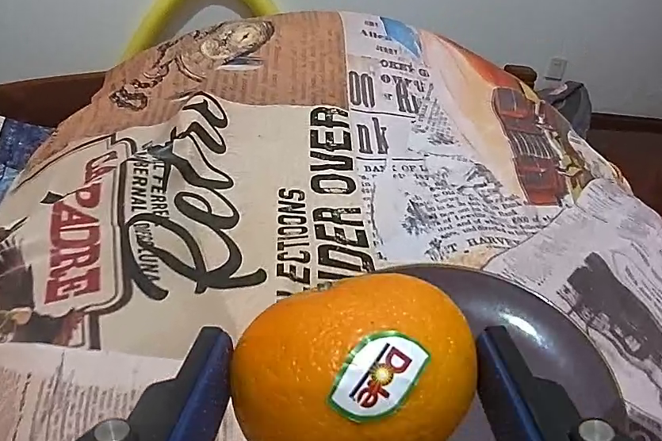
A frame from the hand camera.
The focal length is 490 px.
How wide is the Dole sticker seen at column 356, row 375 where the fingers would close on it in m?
0.014
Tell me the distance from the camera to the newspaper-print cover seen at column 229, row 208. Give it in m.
0.393
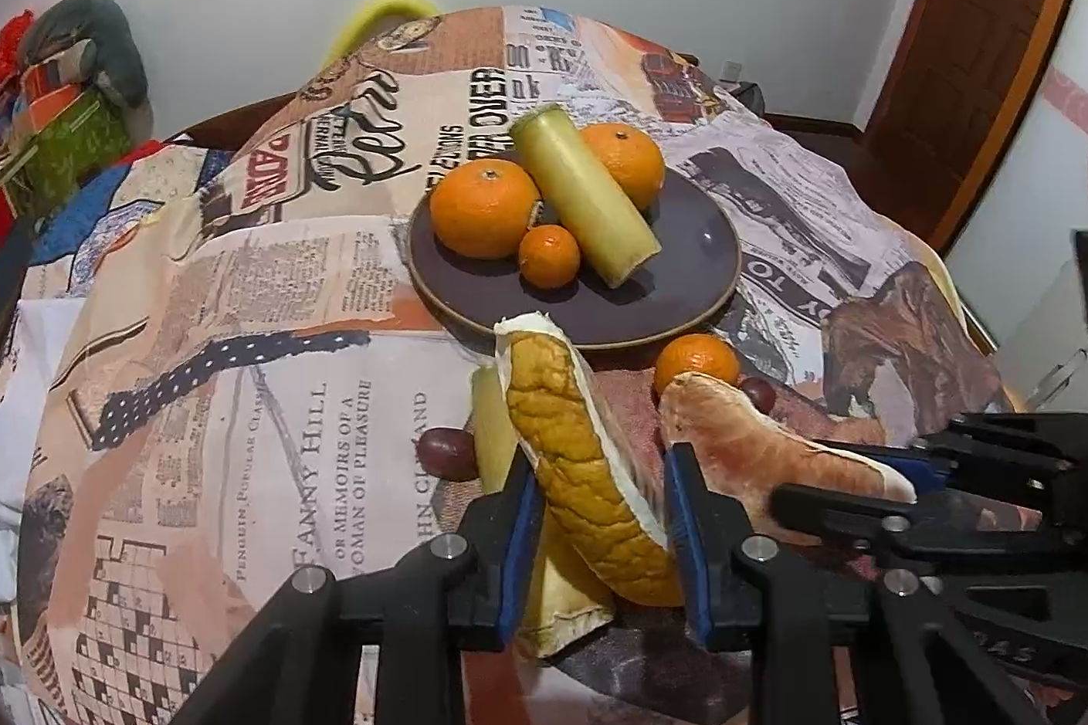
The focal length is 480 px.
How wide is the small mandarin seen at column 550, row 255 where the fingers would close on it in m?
0.033
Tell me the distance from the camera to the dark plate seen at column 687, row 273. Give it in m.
0.270
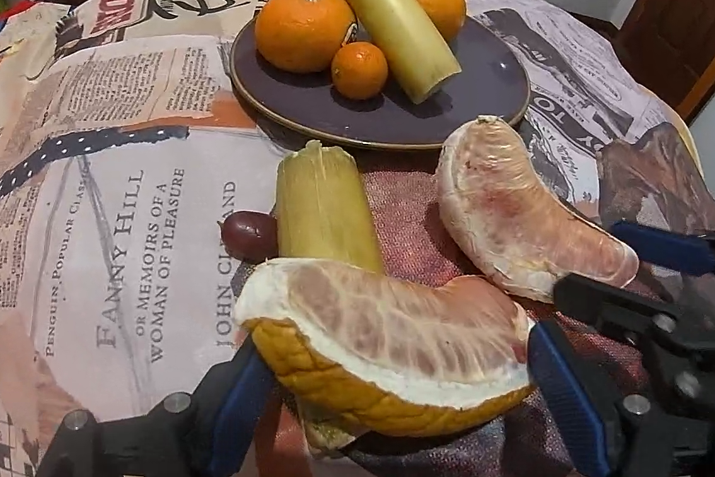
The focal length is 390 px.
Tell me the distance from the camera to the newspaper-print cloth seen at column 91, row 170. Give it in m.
0.140
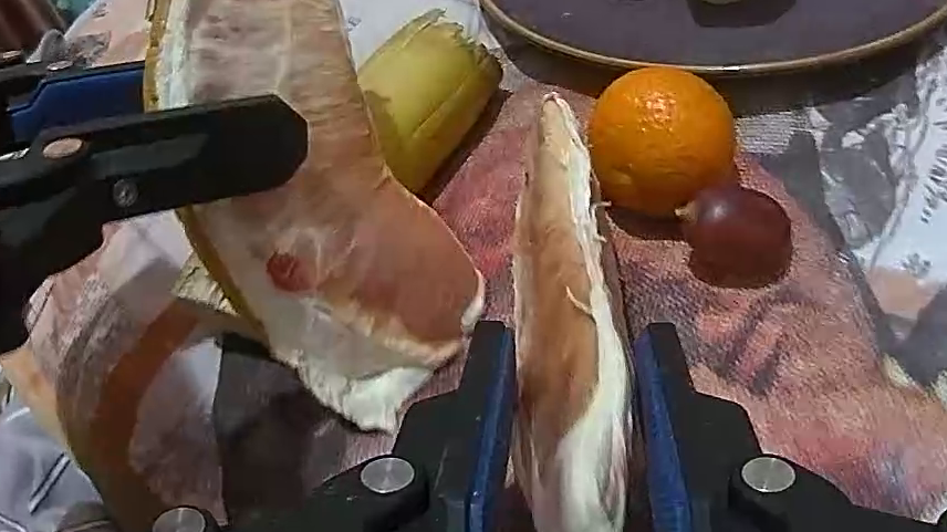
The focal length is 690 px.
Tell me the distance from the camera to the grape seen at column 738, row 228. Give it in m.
0.148
